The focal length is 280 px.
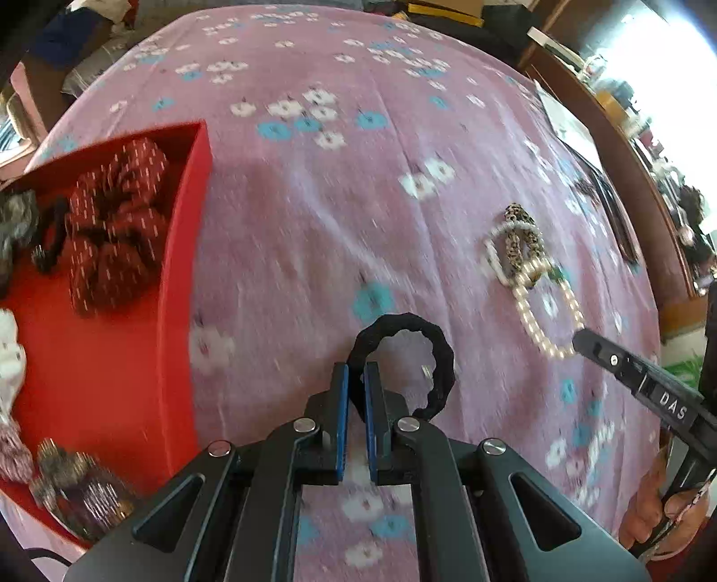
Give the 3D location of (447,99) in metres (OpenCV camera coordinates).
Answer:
(0.100, -0.221, 0.233)

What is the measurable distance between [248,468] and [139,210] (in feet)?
0.400

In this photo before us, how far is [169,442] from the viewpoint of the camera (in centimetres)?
7.3

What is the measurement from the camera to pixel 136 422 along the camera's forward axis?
0.093 meters

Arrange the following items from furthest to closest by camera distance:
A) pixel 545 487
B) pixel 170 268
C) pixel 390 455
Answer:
pixel 170 268 > pixel 390 455 > pixel 545 487

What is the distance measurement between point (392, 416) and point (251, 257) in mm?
103

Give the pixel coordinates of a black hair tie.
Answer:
[430,354]

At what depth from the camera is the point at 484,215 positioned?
18.6cm

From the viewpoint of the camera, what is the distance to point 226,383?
0.116 m

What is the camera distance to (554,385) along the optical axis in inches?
6.31

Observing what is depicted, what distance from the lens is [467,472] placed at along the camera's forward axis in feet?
0.206

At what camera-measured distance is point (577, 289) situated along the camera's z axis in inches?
7.71

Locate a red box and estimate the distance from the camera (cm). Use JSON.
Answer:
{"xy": [179, 287], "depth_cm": 10.5}

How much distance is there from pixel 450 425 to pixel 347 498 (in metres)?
0.067

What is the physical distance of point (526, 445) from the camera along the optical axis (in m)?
0.142

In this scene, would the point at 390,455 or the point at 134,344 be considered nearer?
the point at 390,455

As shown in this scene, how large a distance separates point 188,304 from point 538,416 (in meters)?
0.227

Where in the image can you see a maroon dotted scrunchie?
[114,224]

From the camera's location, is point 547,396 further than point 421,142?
No

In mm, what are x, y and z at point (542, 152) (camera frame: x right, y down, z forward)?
(236, -187, 255)
